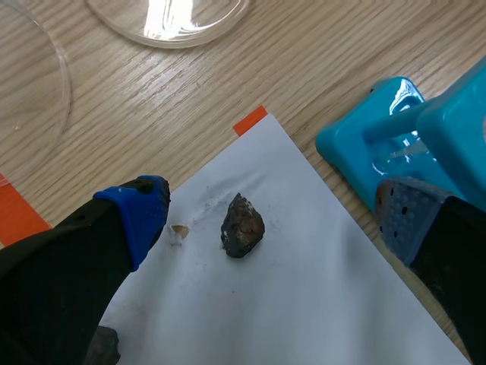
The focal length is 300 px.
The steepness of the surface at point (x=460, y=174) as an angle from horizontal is 85 deg.
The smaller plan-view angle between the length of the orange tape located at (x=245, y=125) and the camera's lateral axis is 38 deg.
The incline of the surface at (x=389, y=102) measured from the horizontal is 2 deg.
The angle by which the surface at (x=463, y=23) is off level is 0 deg.
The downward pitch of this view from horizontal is 82 deg.
